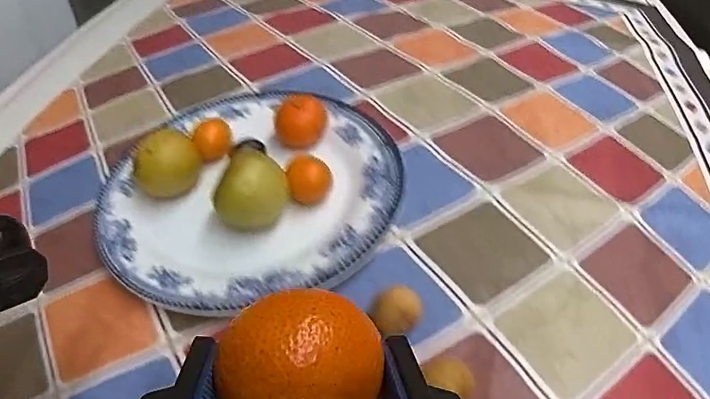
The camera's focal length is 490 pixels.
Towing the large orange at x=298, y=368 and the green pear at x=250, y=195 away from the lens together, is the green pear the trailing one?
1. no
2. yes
1. no
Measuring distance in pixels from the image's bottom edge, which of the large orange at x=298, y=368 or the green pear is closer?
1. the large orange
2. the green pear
1. the large orange
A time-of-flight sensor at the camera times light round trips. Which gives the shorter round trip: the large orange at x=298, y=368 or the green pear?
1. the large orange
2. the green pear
1. the large orange
